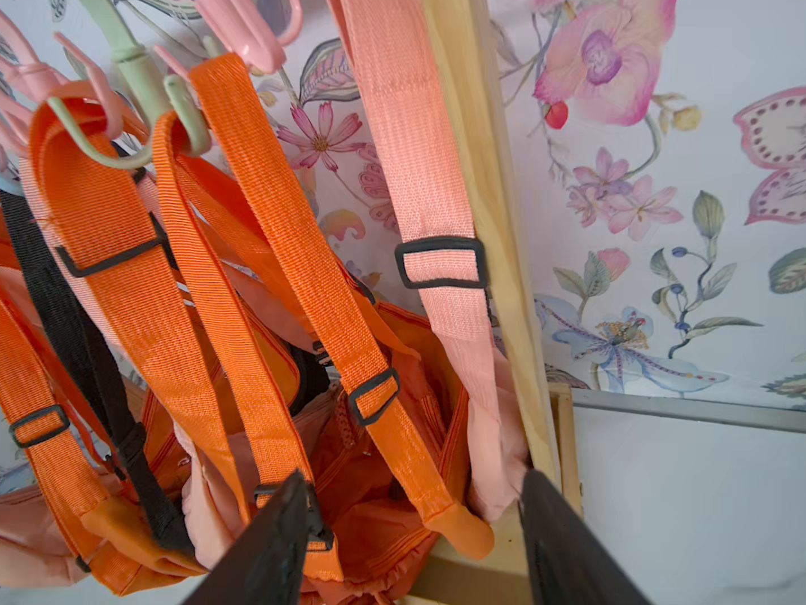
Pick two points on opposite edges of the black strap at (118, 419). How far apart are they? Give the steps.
True span: about 30.3 cm
Edges: (0, 196), (190, 553)
Span in pixels = sqrt((190 - 0)^2 + (553 - 196)^2) = 404 px
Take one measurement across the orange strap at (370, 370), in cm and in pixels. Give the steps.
True span: about 33.9 cm
Edges: (207, 61), (468, 555)
Span in pixels = sqrt((468 - 207)^2 + (555 - 61)^2) = 559 px
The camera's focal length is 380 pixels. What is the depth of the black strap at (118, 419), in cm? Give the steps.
Depth = focal length * true span / span in pixels = 380 * 30.3 / 404 = 28.5 cm
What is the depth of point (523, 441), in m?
0.29
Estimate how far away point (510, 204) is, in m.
0.17
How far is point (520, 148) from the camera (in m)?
0.35
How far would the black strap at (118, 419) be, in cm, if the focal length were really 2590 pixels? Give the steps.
Depth = focal length * true span / span in pixels = 2590 * 30.3 / 404 = 194.2 cm
